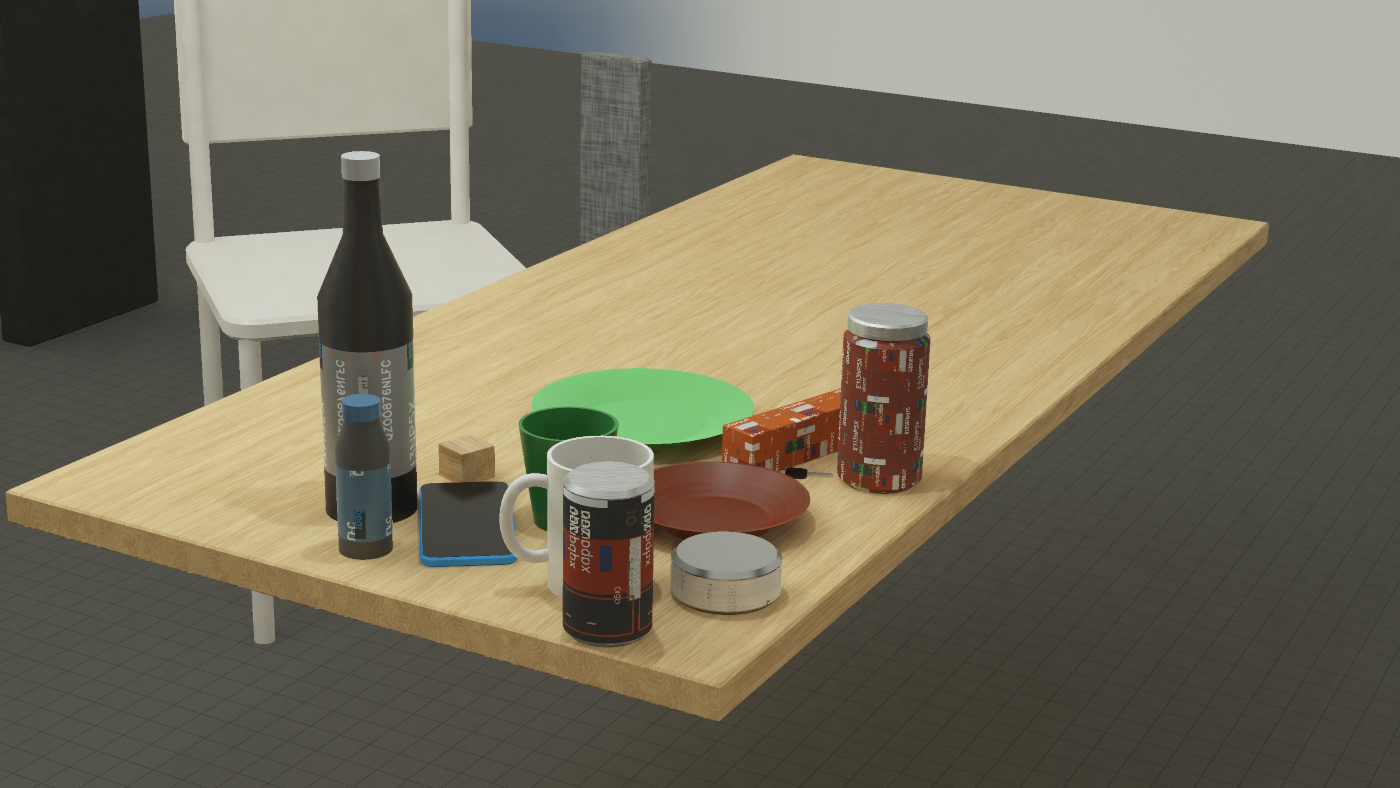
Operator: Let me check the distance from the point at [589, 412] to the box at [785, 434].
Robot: 0.20 meters
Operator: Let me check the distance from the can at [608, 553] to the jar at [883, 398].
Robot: 0.38 meters
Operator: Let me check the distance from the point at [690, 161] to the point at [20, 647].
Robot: 3.03 meters
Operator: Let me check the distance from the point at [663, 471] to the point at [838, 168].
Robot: 1.23 meters
